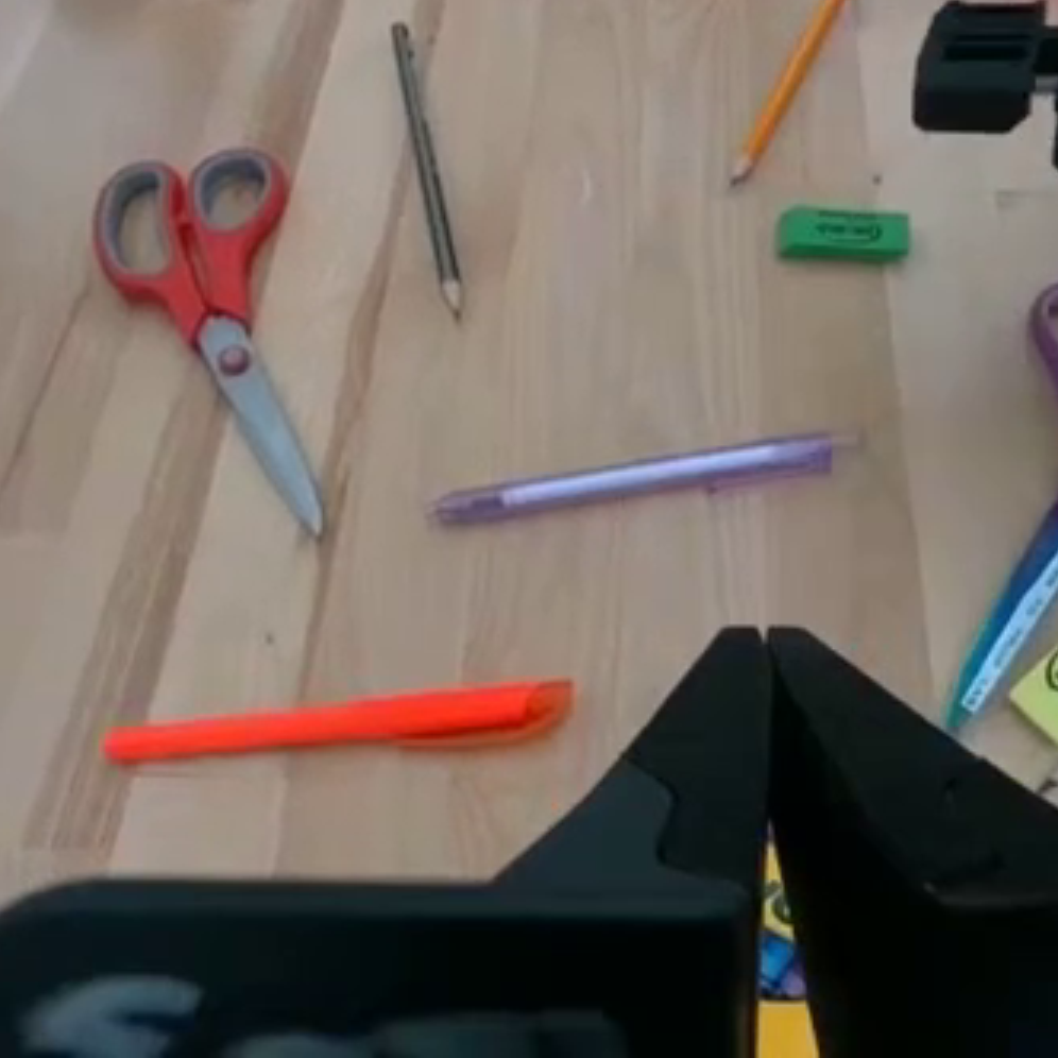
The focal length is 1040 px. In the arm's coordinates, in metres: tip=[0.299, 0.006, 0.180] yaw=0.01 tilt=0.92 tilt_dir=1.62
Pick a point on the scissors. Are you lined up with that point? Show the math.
Scissors: at (195, 282)
Spot straight below the gripper: (738, 940)
Gap right in the image ~ -0.193 m
Gap up in the image ~ 0.225 m
Image right, in the arm's axes = (cos(yaw), sin(yaw)) = (cos(0.01), sin(0.01)) = (1.000, 0.010)
Image up, in the arm's axes = (-sin(yaw), cos(yaw)) = (-0.010, 1.000)
Move = gap right * image right + gap up * image up = -0.193 * (1.000, 0.010) + 0.225 * (-0.010, 1.000) = (-0.195, 0.223) m
Target = tip + move = (0.299, 0.006) + (-0.195, 0.223) = (0.104, 0.229) m
Distance to move = sqrt((-0.195)**2 + 0.223**2) = 0.296 m
Lined up (within 0.02 m)? 0.296 >= 0.02, so no
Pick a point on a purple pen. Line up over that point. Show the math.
Purple pen: at (775, 457)
Spot straight below the gripper: (738, 940)
Gap right in the image ~ 0.017 m
Gap up in the image ~ 0.146 m
Image right, in the arm's axes = (cos(yaw), sin(yaw)) = (cos(0.01), sin(0.01)) = (1.000, 0.010)
Image up, in the arm's axes = (-sin(yaw), cos(yaw)) = (-0.010, 1.000)
Move = gap right * image right + gap up * image up = 0.017 * (1.000, 0.010) + 0.146 * (-0.010, 1.000) = (0.016, 0.146) m
Target = tip + move = (0.299, 0.006) + (0.016, 0.146) = (0.315, 0.152) m
Distance to move = sqrt(0.016**2 + 0.146**2) = 0.147 m
Lined up before moving (within 0.02 m)? 0.147 >= 0.02, so no
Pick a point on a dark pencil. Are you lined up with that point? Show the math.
Dark pencil: at (403, 36)
Spot straight below the gripper: (738, 940)
Gap right in the image ~ -0.134 m
Gap up in the image ~ 0.369 m
Image right, in the arm's axes = (cos(yaw), sin(yaw)) = (cos(0.01), sin(0.01)) = (1.000, 0.010)
Image up, in the arm's axes = (-sin(yaw), cos(yaw)) = (-0.010, 1.000)
Move = gap right * image right + gap up * image up = -0.134 * (1.000, 0.010) + 0.369 * (-0.010, 1.000) = (-0.138, 0.368) m
Target = tip + move = (0.299, 0.006) + (-0.138, 0.368) = (0.161, 0.374) m
Distance to move = sqrt((-0.138)**2 + 0.368**2) = 0.393 m
Lined up (within 0.02 m)? 0.393 >= 0.02, so no
